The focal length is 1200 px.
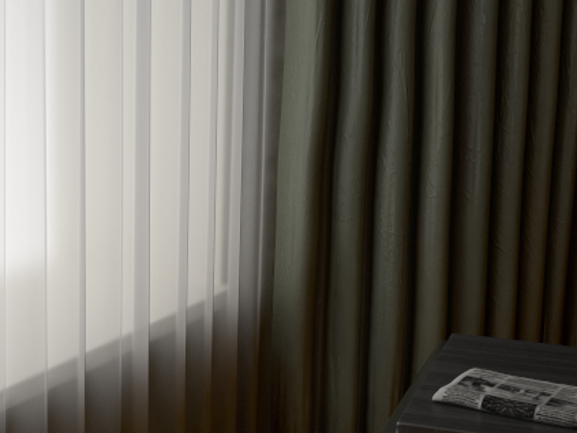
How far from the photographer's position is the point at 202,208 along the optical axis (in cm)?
240

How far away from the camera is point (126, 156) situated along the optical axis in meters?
2.14

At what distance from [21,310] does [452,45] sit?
3.87ft

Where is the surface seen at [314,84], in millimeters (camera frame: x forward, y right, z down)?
(2593, 56, -285)

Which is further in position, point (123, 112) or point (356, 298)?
point (356, 298)

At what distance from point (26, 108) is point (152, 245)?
503 mm

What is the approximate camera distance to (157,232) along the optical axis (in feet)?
7.57

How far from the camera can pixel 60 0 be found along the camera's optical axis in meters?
1.94

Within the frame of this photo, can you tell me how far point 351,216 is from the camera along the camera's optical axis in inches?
106

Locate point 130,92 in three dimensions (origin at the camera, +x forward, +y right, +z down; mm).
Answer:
(2129, -278, -219)

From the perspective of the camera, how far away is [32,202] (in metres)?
1.90

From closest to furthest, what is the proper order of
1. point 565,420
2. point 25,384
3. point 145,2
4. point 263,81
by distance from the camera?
point 565,420 < point 25,384 < point 145,2 < point 263,81

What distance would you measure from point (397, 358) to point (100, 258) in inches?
35.2

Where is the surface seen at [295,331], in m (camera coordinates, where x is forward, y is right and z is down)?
(2.71, 0.02, 0.26)

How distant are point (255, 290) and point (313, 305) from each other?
0.17 metres

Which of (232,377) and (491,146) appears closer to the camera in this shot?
(232,377)

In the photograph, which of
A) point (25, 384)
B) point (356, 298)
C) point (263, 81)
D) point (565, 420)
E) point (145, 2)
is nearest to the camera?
point (565, 420)

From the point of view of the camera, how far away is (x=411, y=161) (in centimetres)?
269

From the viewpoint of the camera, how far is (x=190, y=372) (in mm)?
2470

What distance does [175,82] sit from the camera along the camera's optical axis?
226cm

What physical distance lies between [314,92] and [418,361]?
68 centimetres

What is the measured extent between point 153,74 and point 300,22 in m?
0.48

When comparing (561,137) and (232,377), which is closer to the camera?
(232,377)
